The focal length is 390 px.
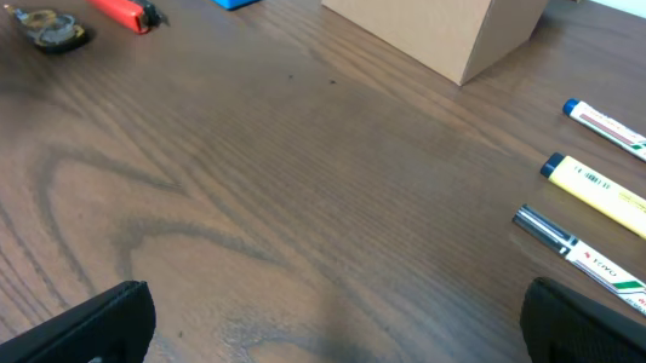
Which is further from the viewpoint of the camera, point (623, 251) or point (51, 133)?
point (51, 133)

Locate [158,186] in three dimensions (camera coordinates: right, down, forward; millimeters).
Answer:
(-111, 3, 268)

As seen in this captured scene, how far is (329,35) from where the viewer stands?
39.5 centimetres

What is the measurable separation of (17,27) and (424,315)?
0.442 metres

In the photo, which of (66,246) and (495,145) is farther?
(495,145)

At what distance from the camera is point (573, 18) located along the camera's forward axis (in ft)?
1.476

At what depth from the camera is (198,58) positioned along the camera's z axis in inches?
14.09

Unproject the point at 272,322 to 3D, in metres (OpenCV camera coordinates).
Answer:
(-0.027, 0.076, 0.216)

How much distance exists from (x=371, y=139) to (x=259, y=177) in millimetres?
92

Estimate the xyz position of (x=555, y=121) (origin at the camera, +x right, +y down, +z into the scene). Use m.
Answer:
(0.202, -0.052, 0.333)

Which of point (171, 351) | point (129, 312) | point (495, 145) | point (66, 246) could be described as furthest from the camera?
point (495, 145)

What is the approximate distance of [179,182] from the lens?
27.1 cm

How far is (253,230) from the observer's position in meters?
0.251

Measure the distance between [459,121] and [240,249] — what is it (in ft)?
0.675

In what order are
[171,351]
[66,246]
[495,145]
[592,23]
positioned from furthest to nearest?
[592,23] → [495,145] → [66,246] → [171,351]

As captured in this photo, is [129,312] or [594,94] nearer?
[129,312]

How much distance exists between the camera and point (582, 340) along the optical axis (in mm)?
71

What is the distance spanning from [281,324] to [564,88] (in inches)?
13.17

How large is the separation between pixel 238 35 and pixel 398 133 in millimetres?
194

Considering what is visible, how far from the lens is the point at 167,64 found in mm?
350

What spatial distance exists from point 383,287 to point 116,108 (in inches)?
9.68

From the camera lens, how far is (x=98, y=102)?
1.038ft

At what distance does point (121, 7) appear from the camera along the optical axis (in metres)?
0.370
